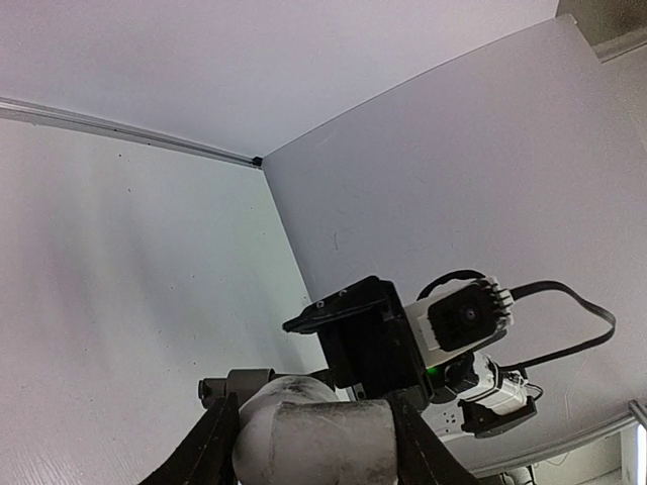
How far is the surface at 376,259 from where the picture was taken? I need it in millimetres. Answer in JSON.
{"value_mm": 855}
Does the surface at 100,38 appear closer to the camera than the surface at 225,266 in this picture? Answer in JSON.
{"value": true}
I'm checking: the surface at 465,134 further than 390 mm from the camera? Answer in JSON.
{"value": true}
Depth estimate for the surface at 140,274, please. I need it in millimetres. Answer in JSON.
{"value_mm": 460}
does the surface at 458,386 exceed 600 mm in distance from the camera
Answer in JSON.
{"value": false}
